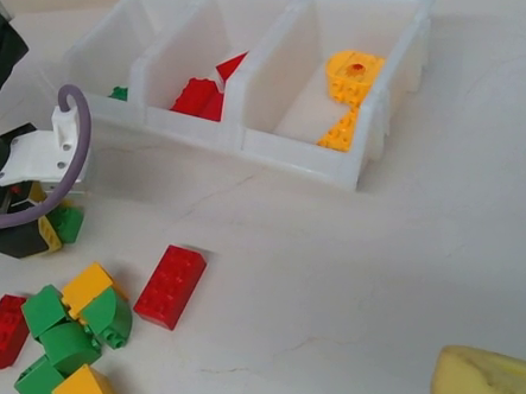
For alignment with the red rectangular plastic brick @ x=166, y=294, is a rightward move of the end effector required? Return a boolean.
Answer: false
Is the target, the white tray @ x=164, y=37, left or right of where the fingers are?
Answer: left
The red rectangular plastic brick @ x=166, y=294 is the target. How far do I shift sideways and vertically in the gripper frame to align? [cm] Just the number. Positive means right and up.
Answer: [-2.6, -15.9]
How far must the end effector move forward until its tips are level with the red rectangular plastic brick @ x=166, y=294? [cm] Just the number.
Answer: 22.5
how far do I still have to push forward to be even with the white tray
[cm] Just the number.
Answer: 44.7
